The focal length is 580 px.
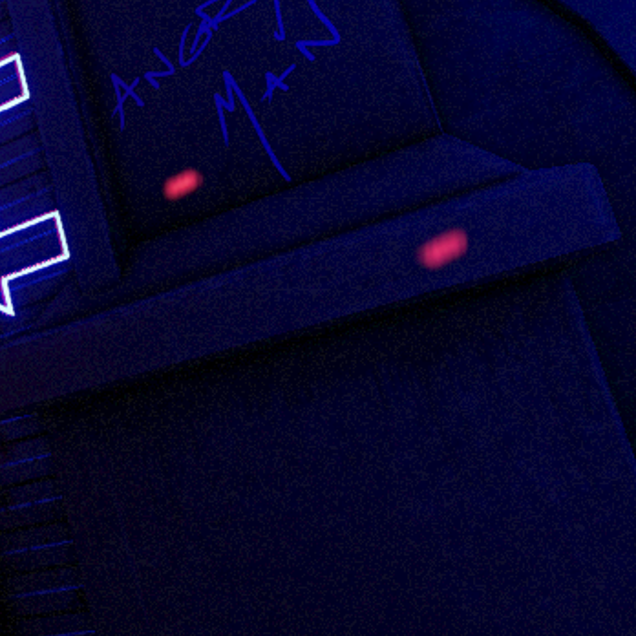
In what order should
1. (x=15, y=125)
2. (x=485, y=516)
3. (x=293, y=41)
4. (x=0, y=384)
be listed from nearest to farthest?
(x=485, y=516) → (x=293, y=41) → (x=0, y=384) → (x=15, y=125)

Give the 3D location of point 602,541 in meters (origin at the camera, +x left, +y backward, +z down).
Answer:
(-1.58, -3.63, 1.21)

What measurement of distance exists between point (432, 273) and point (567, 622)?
213cm

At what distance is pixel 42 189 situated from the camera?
4.80m

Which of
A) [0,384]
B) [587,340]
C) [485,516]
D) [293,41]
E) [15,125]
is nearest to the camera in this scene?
[587,340]

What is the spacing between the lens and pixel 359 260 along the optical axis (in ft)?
11.4

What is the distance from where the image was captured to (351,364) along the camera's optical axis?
388 centimetres

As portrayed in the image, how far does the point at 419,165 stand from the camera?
3.80 m

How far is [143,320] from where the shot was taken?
12.9 feet

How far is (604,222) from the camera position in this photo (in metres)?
3.09

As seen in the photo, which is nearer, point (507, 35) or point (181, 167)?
point (181, 167)

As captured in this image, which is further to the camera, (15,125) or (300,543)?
(15,125)

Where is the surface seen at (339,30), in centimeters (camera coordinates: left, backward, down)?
(-15, -398, -210)

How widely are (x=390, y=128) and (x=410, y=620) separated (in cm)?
315

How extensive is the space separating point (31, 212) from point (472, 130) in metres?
4.48

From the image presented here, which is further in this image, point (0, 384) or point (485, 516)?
point (0, 384)

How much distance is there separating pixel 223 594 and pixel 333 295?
2279mm

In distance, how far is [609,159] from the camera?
585cm

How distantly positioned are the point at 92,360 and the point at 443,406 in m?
2.36

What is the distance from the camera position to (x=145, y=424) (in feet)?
14.4

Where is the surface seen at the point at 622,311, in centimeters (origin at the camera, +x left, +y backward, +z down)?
(-303, -606, -11)

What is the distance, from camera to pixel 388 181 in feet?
12.6

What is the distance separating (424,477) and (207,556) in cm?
164
